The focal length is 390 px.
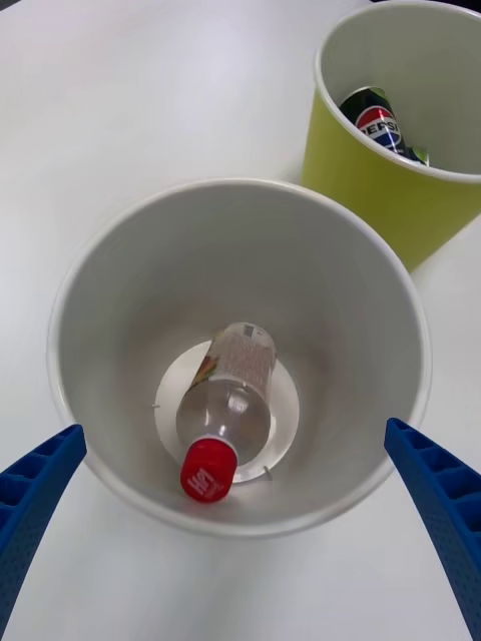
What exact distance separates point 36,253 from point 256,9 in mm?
563

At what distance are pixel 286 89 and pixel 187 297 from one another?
1.403 feet

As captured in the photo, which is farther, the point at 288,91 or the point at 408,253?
the point at 288,91

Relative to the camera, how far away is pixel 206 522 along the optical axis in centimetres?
17.9

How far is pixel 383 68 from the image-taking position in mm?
386

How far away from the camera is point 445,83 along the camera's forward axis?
0.378 metres

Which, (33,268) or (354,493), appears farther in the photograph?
(33,268)

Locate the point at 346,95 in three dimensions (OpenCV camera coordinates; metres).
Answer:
(0.110, -0.232, 0.400)

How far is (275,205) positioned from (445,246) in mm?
354

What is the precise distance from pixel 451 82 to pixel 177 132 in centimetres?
34.1

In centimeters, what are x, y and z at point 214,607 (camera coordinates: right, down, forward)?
(-2.2, 25.5, 34.9)

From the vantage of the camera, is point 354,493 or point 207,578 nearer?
point 354,493

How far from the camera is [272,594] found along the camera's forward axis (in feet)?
1.164

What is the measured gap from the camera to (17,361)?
42.2 centimetres

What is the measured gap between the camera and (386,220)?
1.107 ft

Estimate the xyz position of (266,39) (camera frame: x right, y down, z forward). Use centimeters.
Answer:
(4.4, -46.1, 63.5)

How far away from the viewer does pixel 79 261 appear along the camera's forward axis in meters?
0.227

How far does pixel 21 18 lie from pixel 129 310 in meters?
0.643

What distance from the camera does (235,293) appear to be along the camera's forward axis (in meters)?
0.358

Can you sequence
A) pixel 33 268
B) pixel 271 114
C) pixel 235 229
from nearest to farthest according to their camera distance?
pixel 235 229 < pixel 33 268 < pixel 271 114

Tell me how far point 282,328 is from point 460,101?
281 millimetres

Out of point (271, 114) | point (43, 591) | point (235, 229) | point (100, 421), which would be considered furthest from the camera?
point (271, 114)

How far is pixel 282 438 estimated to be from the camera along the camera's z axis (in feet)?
1.280
